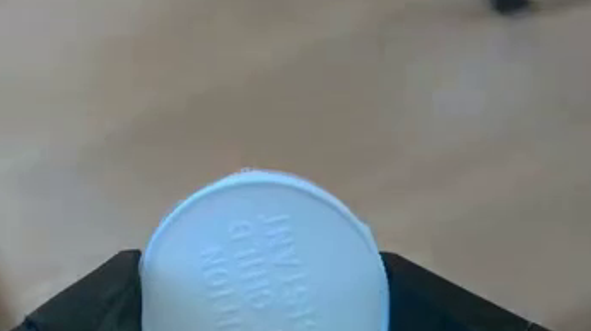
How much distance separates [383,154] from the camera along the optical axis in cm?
23.6

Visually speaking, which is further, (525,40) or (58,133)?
(525,40)

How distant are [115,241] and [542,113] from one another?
0.605ft

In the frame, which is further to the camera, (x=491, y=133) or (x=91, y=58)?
(x=491, y=133)

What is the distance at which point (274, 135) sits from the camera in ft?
0.75

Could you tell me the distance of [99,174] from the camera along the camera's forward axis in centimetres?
21.9

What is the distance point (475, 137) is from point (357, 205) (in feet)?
0.18

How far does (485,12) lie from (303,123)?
84mm

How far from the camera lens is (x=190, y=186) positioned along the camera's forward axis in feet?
0.74

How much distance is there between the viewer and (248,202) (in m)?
0.10

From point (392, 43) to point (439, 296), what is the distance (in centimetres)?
15.9

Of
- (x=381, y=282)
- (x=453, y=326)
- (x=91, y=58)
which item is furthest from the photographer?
(x=91, y=58)

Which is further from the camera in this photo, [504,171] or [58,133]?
[504,171]

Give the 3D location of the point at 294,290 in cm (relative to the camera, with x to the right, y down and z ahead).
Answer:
(0.0, 2.3, 10.1)

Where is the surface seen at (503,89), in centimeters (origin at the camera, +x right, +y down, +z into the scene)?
(8.3, -3.1, 23.9)

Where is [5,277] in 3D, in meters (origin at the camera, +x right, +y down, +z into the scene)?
(-0.122, 0.047, 0.217)

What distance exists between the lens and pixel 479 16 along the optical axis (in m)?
0.23

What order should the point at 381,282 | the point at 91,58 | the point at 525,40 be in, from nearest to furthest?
1. the point at 381,282
2. the point at 91,58
3. the point at 525,40

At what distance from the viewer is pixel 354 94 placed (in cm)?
23.1

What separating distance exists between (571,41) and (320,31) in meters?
0.10

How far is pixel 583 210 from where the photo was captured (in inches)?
9.94

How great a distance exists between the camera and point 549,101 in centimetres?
24.3
